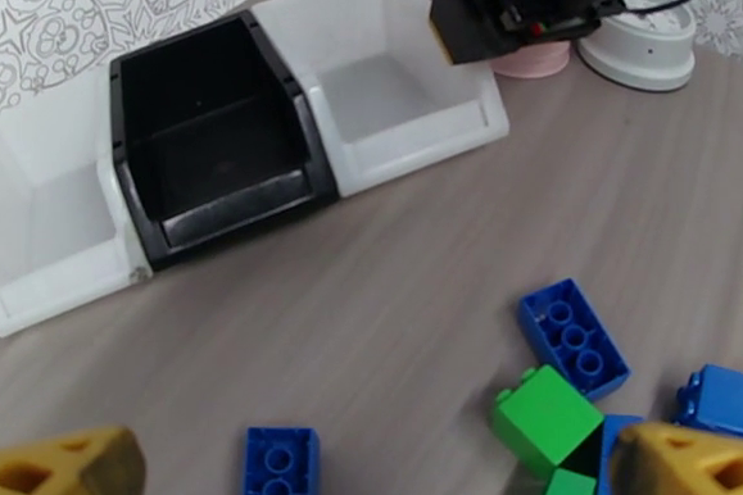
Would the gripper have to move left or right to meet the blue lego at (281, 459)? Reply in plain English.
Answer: From what I can see, left.
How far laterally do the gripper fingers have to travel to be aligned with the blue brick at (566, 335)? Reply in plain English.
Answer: Probably 0.099 m to the right.
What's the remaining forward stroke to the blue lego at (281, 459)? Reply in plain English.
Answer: Something like 0.090 m.
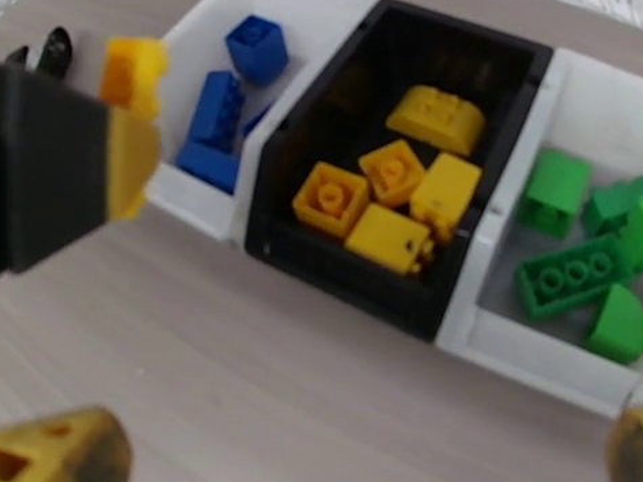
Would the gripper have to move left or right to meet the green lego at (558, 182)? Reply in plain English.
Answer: From what I can see, right.
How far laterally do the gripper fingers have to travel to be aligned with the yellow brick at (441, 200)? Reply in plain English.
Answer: Probably 0.036 m to the right.
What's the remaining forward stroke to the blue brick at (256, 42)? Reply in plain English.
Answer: Something like 0.351 m.
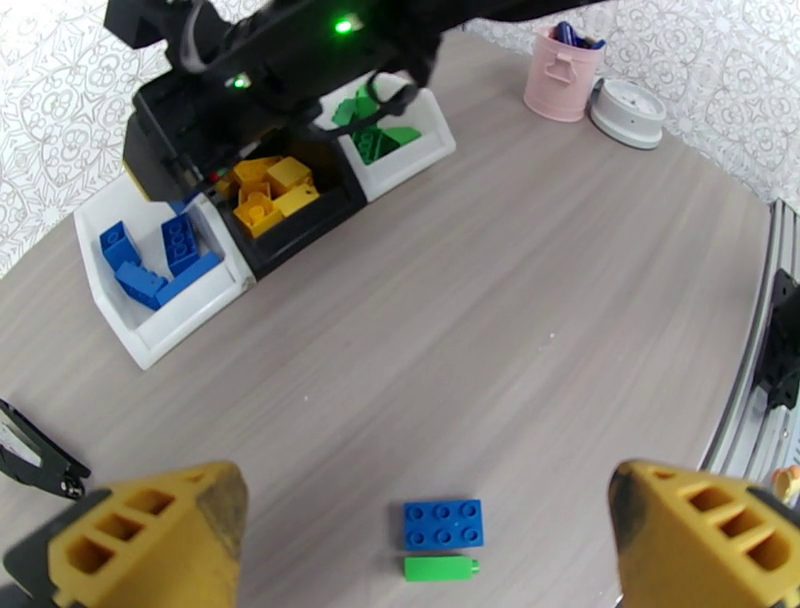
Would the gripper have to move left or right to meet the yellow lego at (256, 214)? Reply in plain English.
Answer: From what I can see, left.
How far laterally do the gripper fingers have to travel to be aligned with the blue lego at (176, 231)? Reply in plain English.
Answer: Probably 0.232 m to the left.
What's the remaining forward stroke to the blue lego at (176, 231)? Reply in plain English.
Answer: Something like 0.275 m.
